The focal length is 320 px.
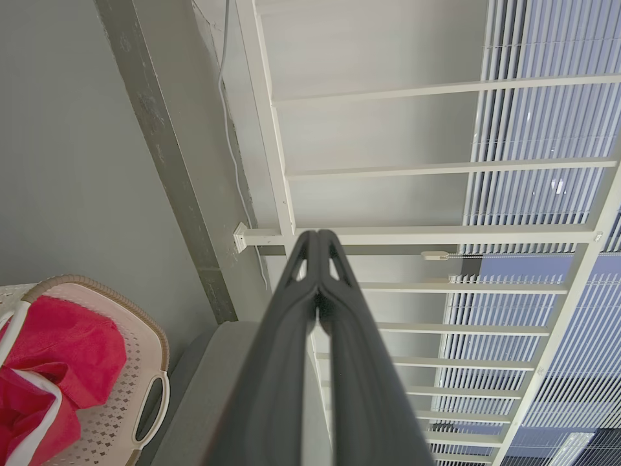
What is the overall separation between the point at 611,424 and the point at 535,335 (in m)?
0.953

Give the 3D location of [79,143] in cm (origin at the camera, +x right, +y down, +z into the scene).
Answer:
(-39.1, -15.2, 51.7)

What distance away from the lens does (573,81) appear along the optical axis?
2.383 ft

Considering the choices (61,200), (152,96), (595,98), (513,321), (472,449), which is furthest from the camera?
(472,449)

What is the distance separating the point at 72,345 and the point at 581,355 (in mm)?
1619

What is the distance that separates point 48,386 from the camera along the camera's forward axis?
1.207ft

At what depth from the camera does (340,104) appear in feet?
3.075

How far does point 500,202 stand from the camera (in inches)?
37.41

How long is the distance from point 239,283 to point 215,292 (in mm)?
84

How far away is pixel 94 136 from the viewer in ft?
1.793

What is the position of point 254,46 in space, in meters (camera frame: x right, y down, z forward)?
(-0.120, -0.402, 0.664)

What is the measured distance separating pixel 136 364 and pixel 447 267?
0.954 metres

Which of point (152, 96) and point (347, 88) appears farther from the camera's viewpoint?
point (347, 88)

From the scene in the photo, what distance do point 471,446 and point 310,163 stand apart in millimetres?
1468

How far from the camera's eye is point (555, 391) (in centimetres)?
134.6

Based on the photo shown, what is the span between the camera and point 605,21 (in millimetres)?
664

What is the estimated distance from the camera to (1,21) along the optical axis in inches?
15.29

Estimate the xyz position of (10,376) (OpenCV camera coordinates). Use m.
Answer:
(-0.347, 0.166, 0.348)

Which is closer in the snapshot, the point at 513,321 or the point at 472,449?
the point at 513,321

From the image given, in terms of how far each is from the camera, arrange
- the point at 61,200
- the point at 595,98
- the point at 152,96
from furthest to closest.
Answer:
the point at 595,98 > the point at 152,96 > the point at 61,200

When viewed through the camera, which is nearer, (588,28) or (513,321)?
(588,28)

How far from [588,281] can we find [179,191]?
128.8 centimetres

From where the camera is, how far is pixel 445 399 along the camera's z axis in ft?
4.352
